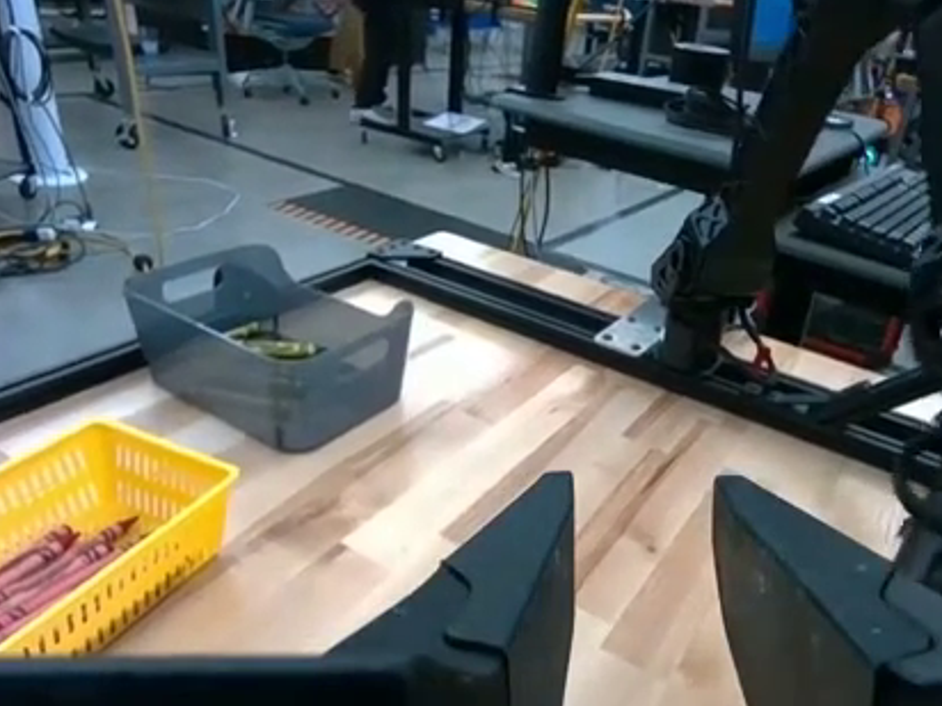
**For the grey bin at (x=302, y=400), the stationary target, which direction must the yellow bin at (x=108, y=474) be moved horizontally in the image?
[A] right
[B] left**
[A]

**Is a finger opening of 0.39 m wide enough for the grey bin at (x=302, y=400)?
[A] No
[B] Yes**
[B]

